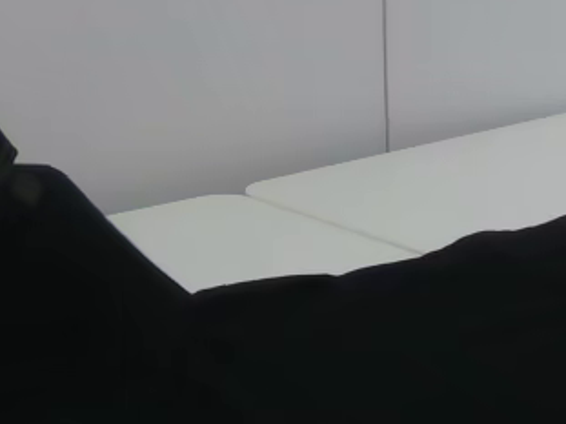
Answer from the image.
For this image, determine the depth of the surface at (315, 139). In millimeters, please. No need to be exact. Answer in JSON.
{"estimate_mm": 996}
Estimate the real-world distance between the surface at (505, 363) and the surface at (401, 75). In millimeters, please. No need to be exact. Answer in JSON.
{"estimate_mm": 522}
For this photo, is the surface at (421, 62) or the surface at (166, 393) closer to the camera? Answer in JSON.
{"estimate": "surface at (166, 393)"}
